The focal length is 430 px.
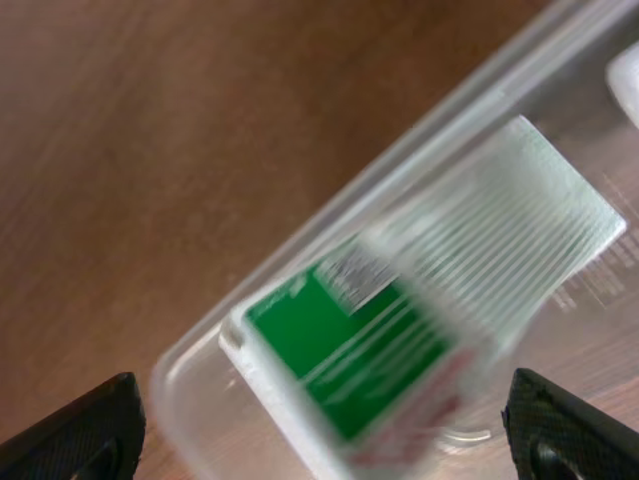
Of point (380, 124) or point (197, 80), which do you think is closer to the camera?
point (380, 124)

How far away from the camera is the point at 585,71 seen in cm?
15.3

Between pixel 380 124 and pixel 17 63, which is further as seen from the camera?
pixel 17 63

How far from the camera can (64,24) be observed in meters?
0.24

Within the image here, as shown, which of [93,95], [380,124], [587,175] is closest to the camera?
[587,175]

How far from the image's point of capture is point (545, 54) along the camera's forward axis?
15.7 cm

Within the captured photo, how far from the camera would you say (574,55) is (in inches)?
6.03

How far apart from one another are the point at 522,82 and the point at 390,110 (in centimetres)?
5.2

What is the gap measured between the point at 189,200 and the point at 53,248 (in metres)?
0.12

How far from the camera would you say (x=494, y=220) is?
175mm

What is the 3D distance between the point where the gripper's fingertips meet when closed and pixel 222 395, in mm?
176

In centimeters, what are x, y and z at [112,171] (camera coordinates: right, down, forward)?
(-11.8, -3.9, 24.8)

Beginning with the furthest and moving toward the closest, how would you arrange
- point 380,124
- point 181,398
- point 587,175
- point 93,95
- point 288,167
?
point 181,398
point 93,95
point 288,167
point 380,124
point 587,175

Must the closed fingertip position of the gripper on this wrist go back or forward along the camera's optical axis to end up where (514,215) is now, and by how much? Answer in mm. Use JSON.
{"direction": "forward", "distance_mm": 77}

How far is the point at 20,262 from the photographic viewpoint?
11.65 inches

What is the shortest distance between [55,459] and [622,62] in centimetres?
17.0

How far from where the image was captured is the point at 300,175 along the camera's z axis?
0.20 metres

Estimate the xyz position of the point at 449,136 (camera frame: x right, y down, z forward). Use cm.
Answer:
(5.3, -4.2, 17.6)

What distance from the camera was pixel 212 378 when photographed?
25.2cm

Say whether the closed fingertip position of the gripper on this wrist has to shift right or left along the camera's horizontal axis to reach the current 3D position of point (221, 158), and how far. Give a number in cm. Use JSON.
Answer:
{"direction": "left", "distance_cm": 5.0}

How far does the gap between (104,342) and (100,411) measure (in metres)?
0.23

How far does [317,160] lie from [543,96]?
0.314 ft

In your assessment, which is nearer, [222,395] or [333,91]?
[333,91]

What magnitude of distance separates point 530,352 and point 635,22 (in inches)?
5.10

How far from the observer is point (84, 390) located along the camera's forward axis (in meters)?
0.30

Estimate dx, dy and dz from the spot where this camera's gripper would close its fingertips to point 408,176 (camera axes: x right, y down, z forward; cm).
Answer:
(3.7, -6.1, 9.0)

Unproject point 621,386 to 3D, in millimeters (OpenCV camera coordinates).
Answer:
(123, 59, 171)
